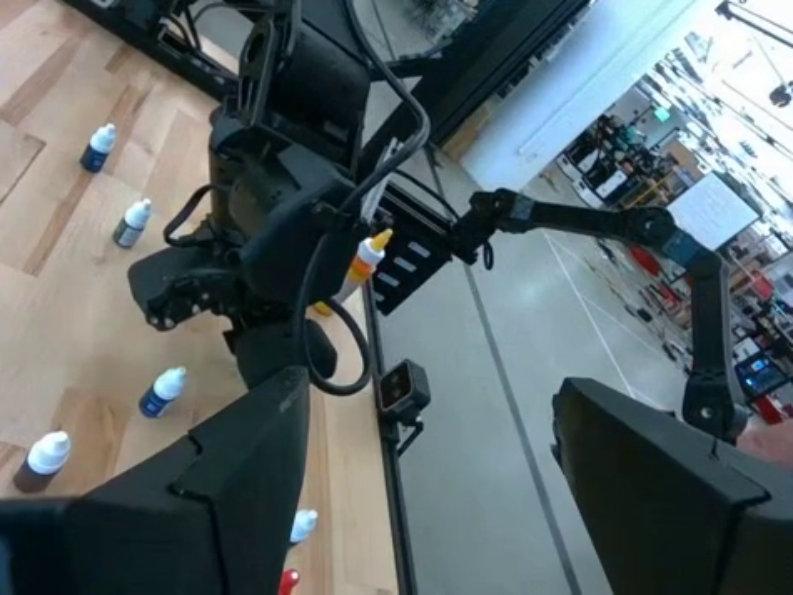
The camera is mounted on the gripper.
sideways and vertical correction to aim the gripper at the white cap located at 47,455 (centimeters)? Format: JSON Use signs: + is right and down.
=> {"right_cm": -18.8, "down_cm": 11.5}
Identify whether the white-capped bottle located at 137,216 is left or right of the gripper in the image. Format: JSON
=> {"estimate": "left"}
Along the gripper's forward direction, how far do the fingertips have left to the white-capped bottle located at 137,216 (centimeters)? Format: JSON
=> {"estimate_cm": 33.6}
After going 30 cm forward, am I still short of the white cap located at 47,455? Format: JSON
=> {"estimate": false}
